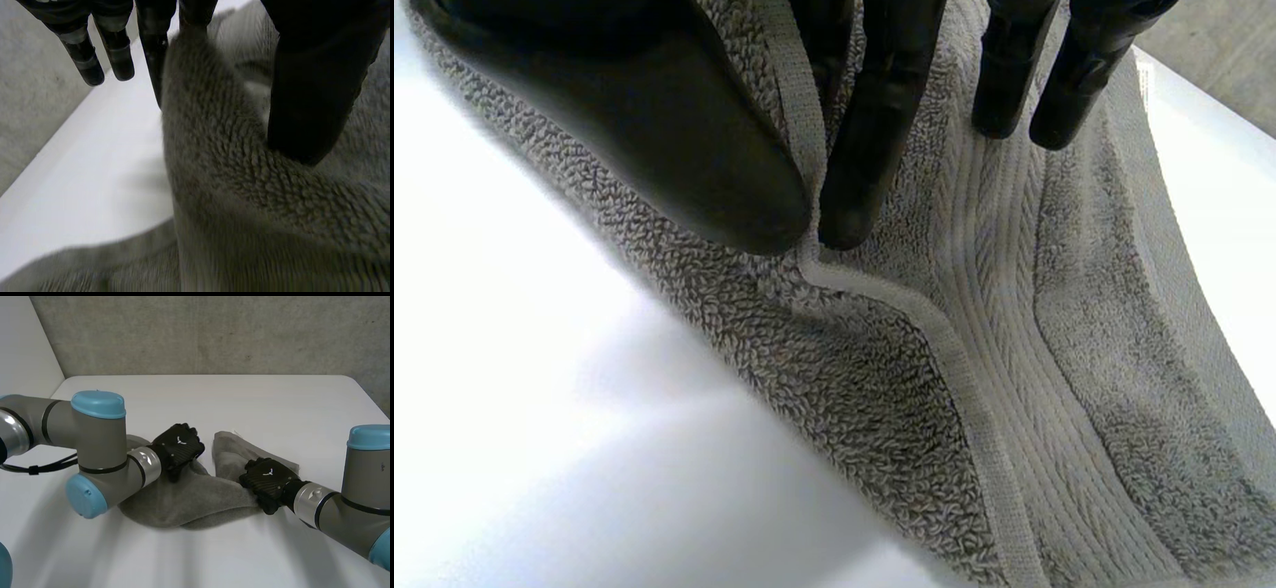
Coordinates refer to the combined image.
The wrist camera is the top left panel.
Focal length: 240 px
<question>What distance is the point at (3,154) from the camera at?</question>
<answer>About 49.6 cm</answer>
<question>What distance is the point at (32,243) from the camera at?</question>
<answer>About 33.1 cm</answer>
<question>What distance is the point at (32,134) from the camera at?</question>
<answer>About 54.0 cm</answer>
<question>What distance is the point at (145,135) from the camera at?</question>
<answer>About 36.9 cm</answer>
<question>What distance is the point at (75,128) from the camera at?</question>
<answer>About 53.1 cm</answer>
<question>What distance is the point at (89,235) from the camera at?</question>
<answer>About 28.8 cm</answer>
